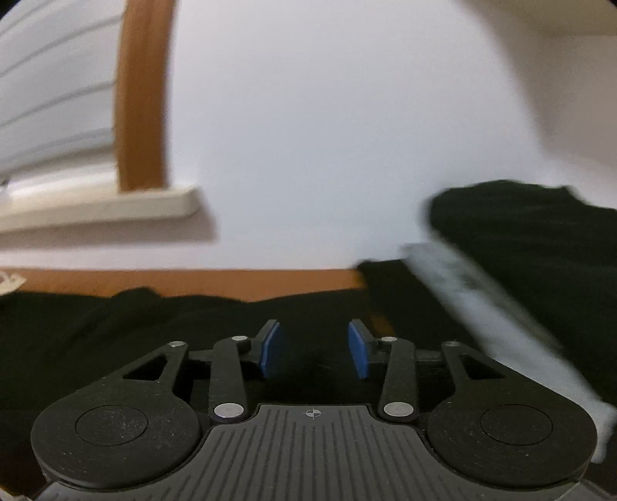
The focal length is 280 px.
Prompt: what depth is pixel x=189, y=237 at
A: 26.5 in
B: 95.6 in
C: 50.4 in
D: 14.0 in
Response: D

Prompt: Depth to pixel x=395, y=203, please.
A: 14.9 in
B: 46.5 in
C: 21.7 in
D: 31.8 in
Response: A

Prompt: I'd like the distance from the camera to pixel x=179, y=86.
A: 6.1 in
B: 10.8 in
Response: B

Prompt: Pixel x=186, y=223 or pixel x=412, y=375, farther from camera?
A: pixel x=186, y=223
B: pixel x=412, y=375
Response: A

